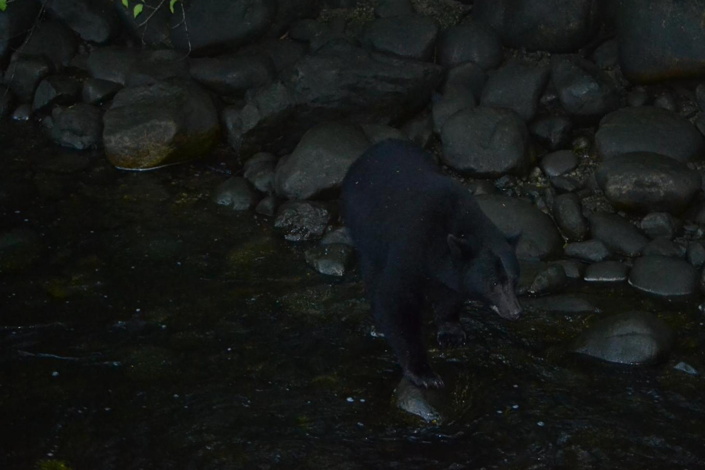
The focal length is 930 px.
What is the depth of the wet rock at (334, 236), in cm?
876.6
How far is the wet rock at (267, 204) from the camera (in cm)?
934.4
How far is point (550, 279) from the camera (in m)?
8.078
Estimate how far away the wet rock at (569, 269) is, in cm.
836.7
